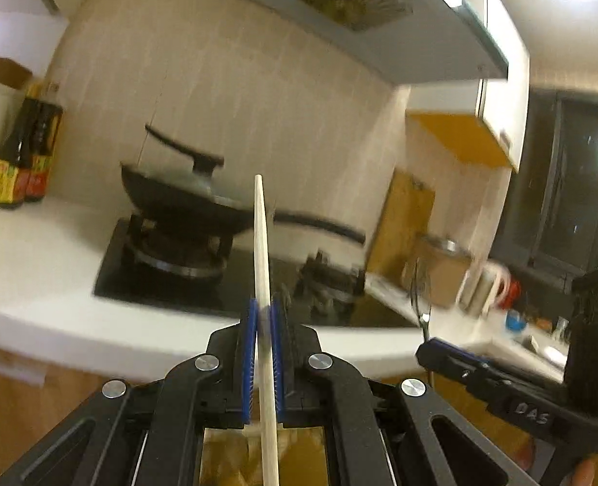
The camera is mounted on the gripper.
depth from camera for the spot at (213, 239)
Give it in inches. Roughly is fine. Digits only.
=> 26
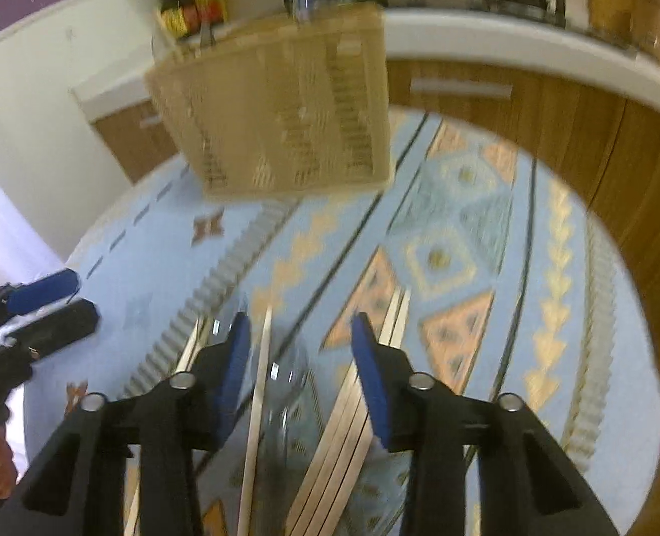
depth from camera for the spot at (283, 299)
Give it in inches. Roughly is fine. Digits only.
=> 8
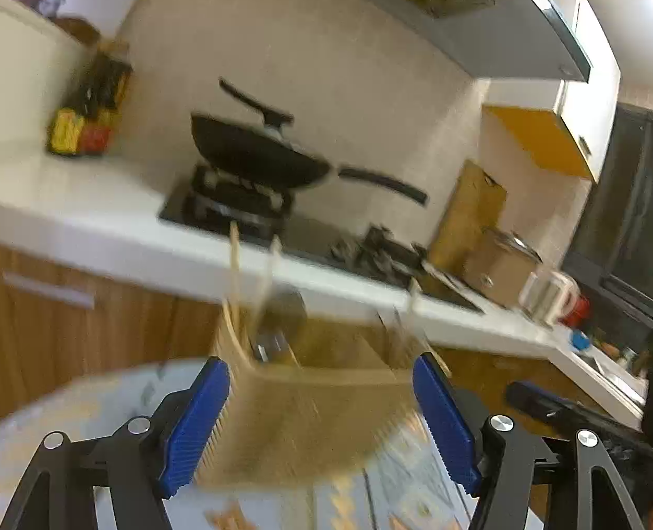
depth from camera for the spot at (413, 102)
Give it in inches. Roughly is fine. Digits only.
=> 39
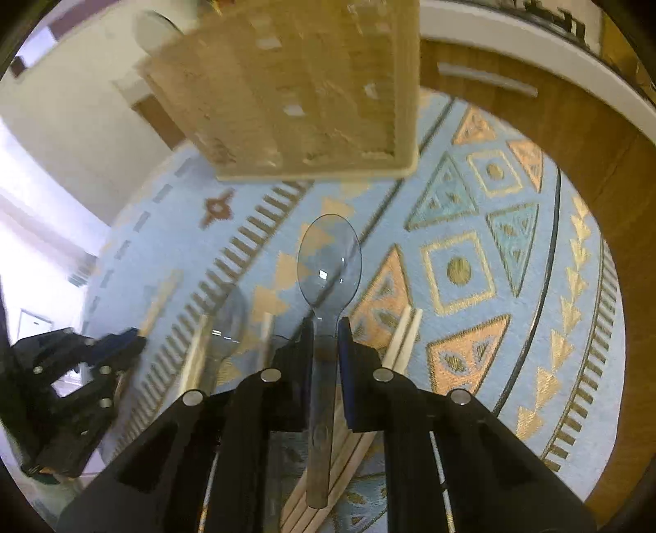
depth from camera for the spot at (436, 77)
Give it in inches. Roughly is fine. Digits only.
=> 9
